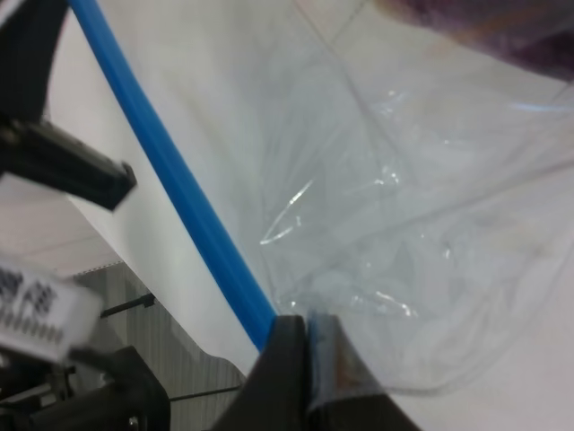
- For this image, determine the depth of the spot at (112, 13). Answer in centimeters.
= 47.2
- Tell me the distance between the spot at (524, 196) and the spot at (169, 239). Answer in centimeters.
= 33.1
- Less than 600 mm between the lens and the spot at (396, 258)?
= Yes.
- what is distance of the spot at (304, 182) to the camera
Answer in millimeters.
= 325
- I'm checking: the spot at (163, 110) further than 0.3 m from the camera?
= Yes.
